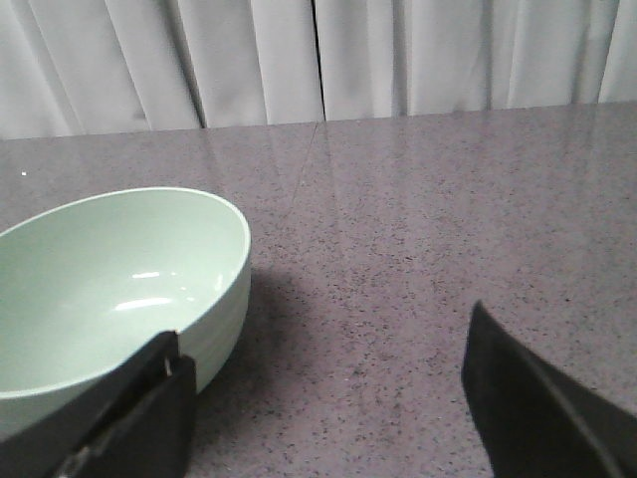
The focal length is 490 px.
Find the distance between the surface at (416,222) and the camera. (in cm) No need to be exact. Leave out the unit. 48
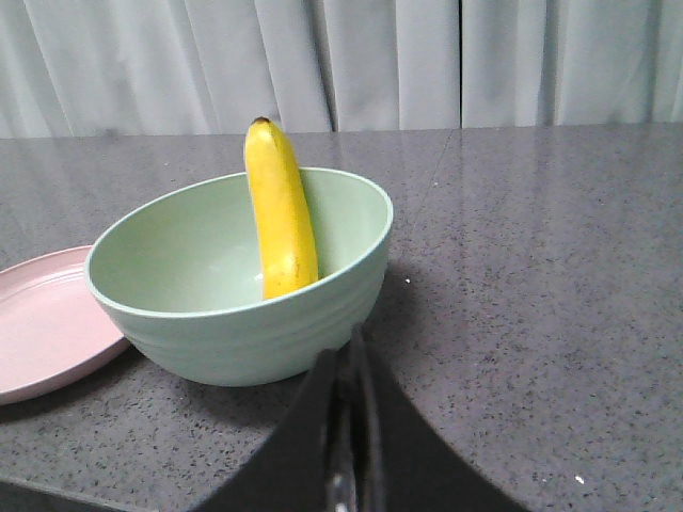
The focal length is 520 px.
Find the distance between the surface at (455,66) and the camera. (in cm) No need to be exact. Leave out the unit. 73
